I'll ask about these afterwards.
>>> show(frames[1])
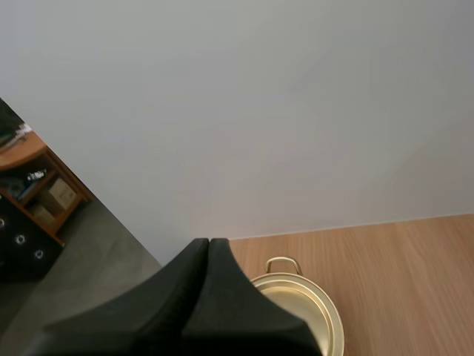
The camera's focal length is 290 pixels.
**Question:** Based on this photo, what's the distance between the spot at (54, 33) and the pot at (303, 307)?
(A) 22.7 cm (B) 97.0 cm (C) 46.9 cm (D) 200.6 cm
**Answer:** C

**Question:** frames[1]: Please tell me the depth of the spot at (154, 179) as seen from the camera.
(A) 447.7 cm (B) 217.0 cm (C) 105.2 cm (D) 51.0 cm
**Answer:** D

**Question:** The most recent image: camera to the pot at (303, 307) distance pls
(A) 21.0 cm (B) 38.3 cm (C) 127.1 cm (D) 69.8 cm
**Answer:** B

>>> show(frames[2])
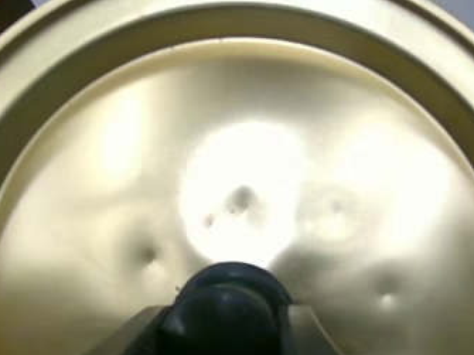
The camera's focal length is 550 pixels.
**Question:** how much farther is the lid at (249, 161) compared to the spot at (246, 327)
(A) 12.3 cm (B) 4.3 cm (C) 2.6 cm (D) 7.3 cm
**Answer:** B

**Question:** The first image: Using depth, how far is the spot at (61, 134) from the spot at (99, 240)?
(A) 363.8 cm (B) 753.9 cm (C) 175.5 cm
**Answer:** C

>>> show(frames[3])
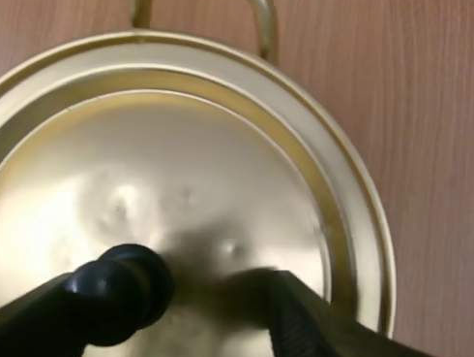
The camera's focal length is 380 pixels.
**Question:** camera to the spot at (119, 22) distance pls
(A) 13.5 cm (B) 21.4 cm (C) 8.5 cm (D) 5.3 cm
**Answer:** B

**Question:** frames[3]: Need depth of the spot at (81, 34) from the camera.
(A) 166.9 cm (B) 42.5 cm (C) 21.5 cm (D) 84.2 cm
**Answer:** C

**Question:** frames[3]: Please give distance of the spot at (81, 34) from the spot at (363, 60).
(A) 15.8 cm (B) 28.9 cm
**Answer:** A

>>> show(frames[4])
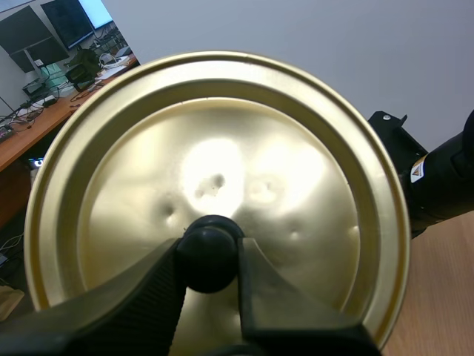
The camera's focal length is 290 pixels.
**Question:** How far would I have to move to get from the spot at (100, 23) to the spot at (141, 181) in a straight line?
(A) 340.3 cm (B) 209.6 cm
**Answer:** A

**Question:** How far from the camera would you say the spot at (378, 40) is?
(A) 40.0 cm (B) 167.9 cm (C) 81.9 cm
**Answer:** A

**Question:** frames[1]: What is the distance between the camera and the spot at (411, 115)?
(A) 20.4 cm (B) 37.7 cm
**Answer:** B

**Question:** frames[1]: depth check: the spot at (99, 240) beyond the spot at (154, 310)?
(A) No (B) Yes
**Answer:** B

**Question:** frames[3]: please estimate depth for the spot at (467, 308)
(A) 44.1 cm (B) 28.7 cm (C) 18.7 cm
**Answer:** C

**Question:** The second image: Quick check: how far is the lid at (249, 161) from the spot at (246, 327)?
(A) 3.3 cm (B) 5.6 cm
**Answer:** B

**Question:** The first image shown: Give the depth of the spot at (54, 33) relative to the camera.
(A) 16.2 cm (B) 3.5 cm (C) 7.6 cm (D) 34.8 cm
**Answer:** D

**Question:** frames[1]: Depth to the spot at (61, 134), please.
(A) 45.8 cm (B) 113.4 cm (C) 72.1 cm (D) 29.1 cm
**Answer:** A

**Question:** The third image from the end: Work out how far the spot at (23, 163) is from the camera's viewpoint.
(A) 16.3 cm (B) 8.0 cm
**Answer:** A

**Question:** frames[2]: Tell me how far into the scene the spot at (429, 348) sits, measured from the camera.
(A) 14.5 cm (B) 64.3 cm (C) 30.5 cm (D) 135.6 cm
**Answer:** A

